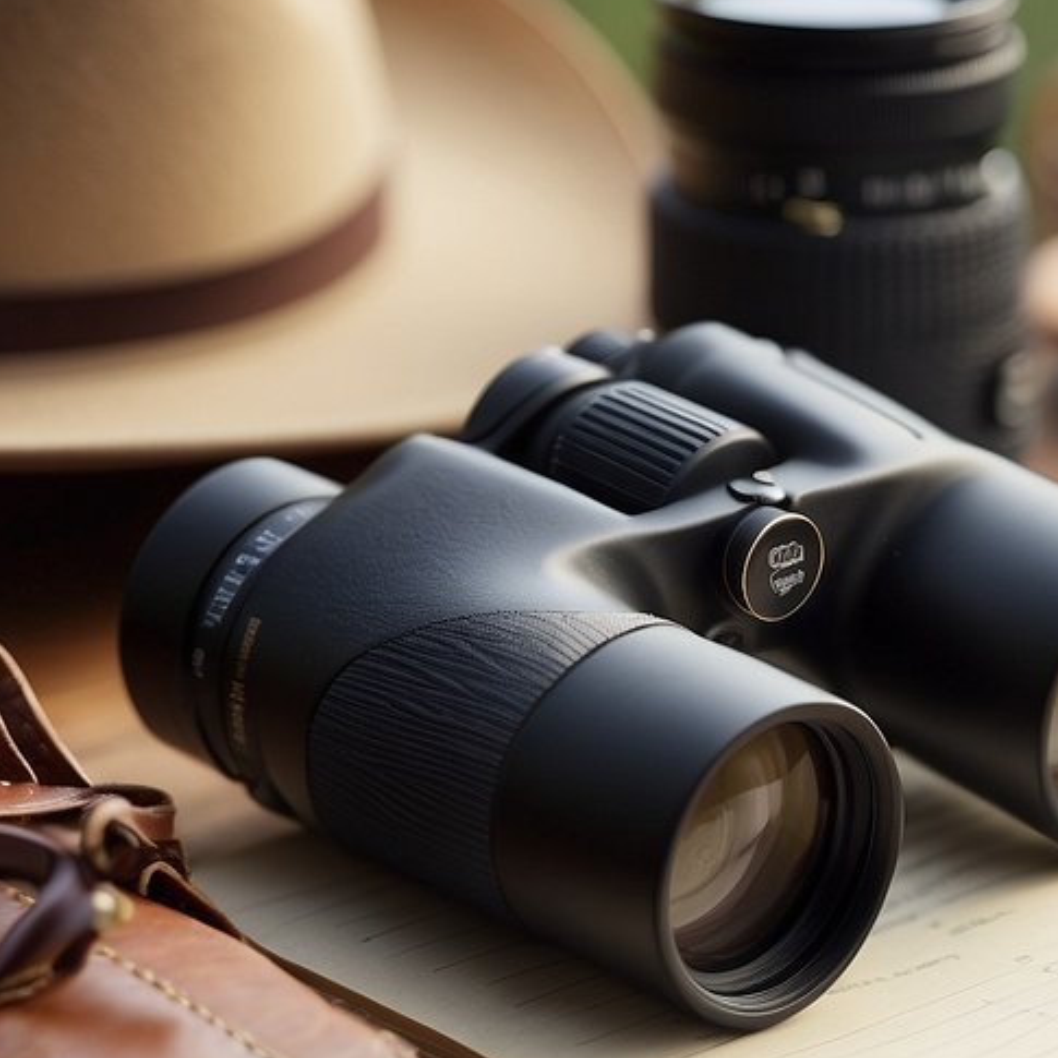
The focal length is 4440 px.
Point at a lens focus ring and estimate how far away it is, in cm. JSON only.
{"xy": [862, 293], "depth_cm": 77.4}
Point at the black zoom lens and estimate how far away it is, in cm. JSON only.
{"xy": [847, 166], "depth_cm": 76.8}
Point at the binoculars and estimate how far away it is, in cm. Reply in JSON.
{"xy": [683, 657], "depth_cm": 61.4}
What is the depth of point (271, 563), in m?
0.65
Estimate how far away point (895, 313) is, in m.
0.78
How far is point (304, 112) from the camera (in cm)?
81.1
